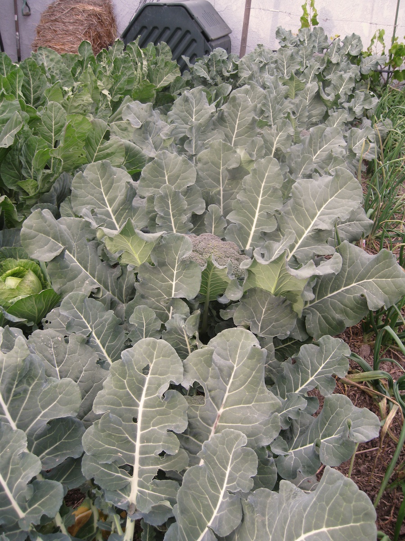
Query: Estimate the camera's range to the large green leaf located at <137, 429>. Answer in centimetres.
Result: ~105.0 cm
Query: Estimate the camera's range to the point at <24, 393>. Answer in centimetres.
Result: ~103.6 cm
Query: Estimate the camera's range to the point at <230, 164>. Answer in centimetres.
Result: ~156.1 cm
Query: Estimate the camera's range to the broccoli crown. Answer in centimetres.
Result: ~136.0 cm
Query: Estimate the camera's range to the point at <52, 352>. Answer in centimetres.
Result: ~116.6 cm
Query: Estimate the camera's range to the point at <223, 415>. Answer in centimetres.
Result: ~108.6 cm
